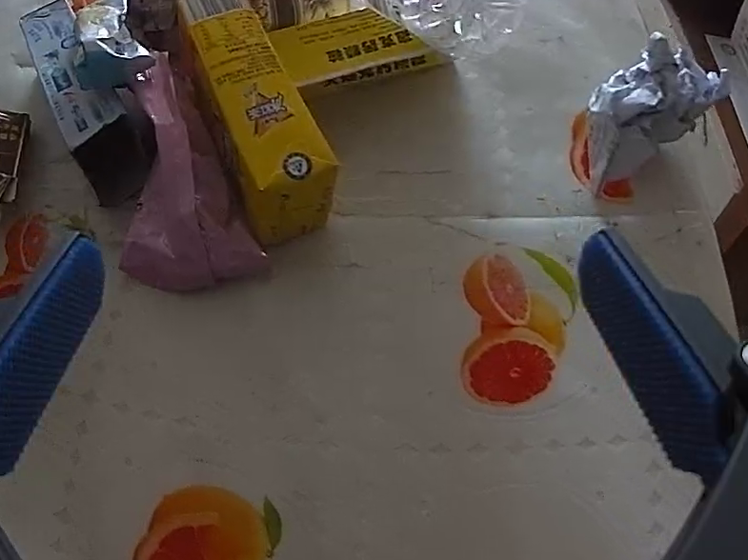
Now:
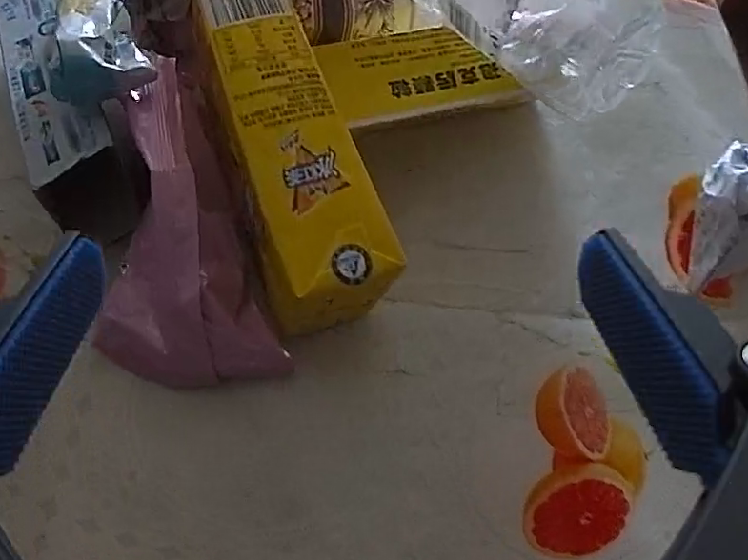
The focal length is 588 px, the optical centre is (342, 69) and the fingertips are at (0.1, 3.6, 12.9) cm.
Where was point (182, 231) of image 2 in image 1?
[180, 165]
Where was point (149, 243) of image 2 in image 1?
[157, 180]
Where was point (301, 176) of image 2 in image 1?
[259, 112]
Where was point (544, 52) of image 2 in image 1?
[444, 18]
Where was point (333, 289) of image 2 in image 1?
[286, 184]
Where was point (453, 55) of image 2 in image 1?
[374, 28]
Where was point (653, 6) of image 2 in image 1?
out of view
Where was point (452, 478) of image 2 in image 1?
[399, 343]
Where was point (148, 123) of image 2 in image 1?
[151, 95]
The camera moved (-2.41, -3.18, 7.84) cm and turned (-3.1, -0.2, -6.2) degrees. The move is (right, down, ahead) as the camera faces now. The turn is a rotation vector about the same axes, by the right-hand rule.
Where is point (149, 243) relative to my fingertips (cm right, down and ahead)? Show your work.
Match in image 1: (157, 180)
Lens distortion: noticeable, but triangulation still works here
Corrected for the turn = (157, 180) rotated by (3.1, 0.2, 6.2) degrees = (152, 127)
Parallax in y = 127 - 243 = -116 px
Pixels from centre = 127 - 69 = 58 px
Depth = (focal length * move down - pixels from centre * move ahead) / parallax = (588 * (-3.18) - 58 * 7.84) / (-116) = (-1869.84 - 454.72) / (-116) = -2324.56 / (-116) = 20.0 cm
Right of the camera ≈ -7.1 cm
Down from the camera ≈ 6.4 cm
From the fingertips = (right, down, depth) - fingertips = (-7.1, 6.4, 20.0) - (0.1, 3.6, 12.9) = (-7.2, 2.8, 7.1) cm
Between the fingers? no
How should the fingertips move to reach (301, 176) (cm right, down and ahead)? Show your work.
Match in image 1: (259, 112)
Lens distortion: small
Corrected for the turn = (259, 112) rotated by (3.1, 0.2, 6.2) degrees = (259, 71)
Parallax in y = 71 - 176 = -105 px
Pixels from centre = 71 - 69 = 2 px
Depth = (focal length * move down - pixels from centre * move ahead) / parallax = (588 * (-3.18) - 2 * 7.84) / (-105) = (-1869.84 - 15.68) / (-105) = -1885.52 / (-105) = 18.0 cm
Right of the camera = (x - centre x) * depth / focal length = (301 - 342) * 18.0 / 588 = -1.3 cm
Down from the camera = (y - centre y) * depth / focal length = (176 - 69) * 18.0 / 588 = 3.3 cm
From the fingertips = (right, down, depth) - fingertips = (-1.3, 3.3, 18.0) - (0.1, 3.6, 12.9) = (-1.4, -0.3, 5.1) cm
Between the fingers? no
